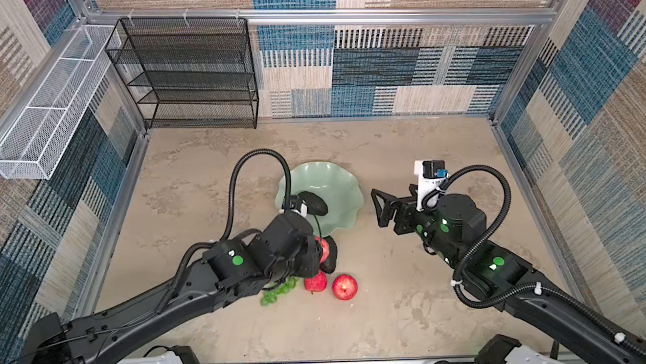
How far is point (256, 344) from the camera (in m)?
0.804
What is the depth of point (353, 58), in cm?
110.7
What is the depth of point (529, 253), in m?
0.933
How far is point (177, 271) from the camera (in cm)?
49.0
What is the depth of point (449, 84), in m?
1.182
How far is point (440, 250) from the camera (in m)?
0.621
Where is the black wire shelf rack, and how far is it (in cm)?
(182, 73), 113.0 cm
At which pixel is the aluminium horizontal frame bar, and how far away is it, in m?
(386, 14), 0.968 m
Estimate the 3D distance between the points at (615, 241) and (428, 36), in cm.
66.2
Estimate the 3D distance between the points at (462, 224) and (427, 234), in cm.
9.9
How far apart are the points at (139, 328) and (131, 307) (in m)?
0.030
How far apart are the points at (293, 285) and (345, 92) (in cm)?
62.4
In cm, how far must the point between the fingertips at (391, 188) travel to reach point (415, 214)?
10.7
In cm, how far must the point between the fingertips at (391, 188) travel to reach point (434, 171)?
14.1
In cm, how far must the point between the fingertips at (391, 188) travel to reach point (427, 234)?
14.8
